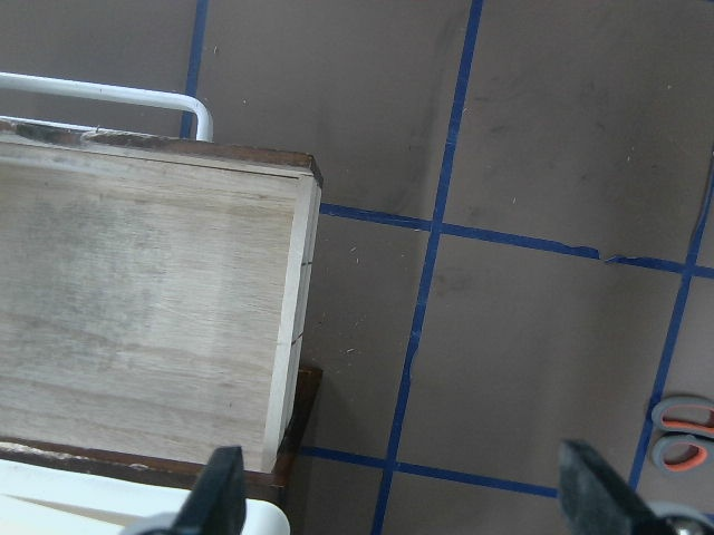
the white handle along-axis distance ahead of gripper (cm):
19.7
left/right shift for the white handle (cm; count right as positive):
-22.8
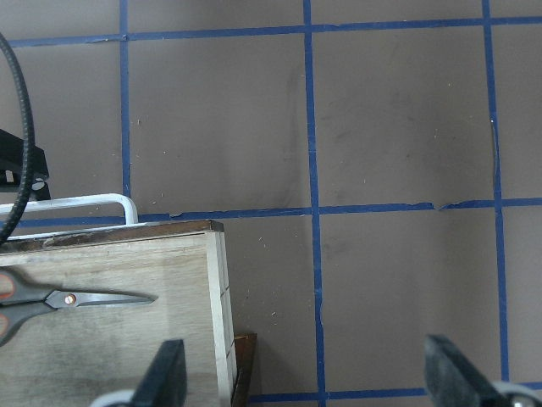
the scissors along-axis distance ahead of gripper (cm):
15.2
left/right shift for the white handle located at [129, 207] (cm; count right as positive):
-16.8
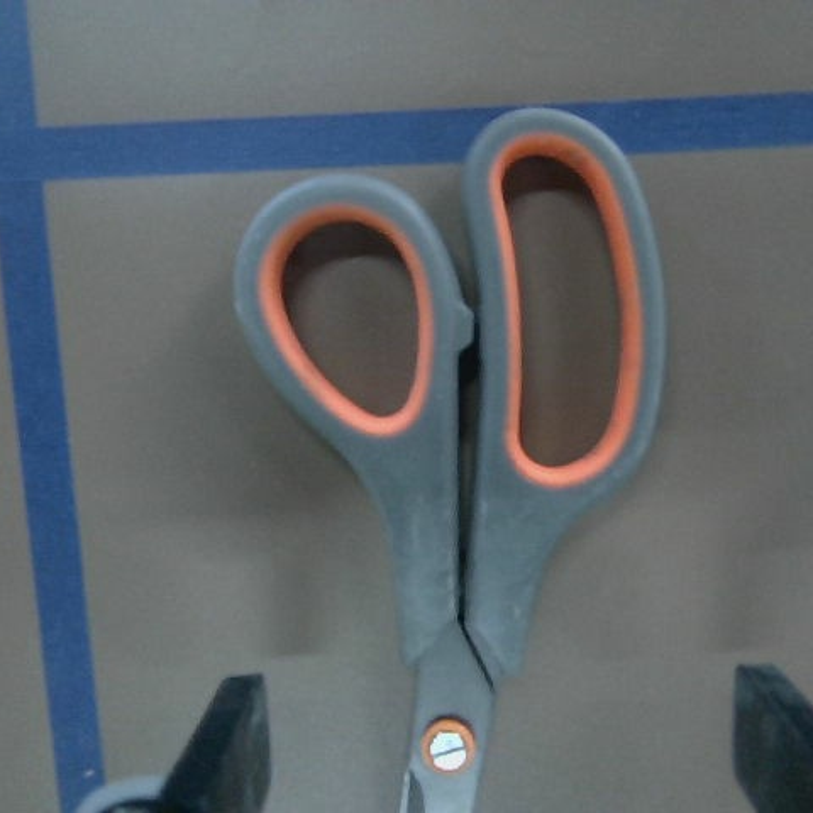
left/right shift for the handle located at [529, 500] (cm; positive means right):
0.5
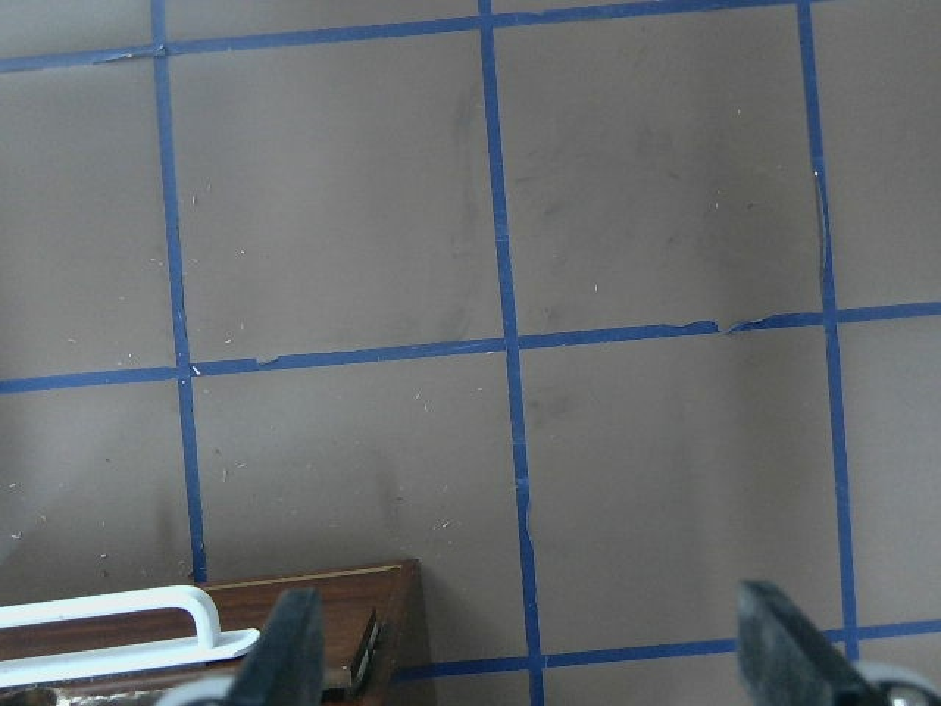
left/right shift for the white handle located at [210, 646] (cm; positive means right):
-16.0
